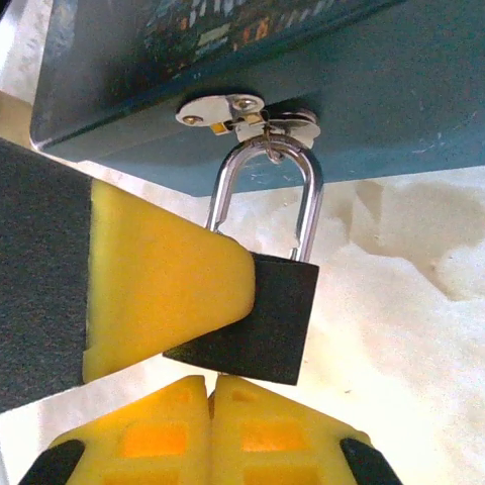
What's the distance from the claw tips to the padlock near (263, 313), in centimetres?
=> 2.3 centimeters.
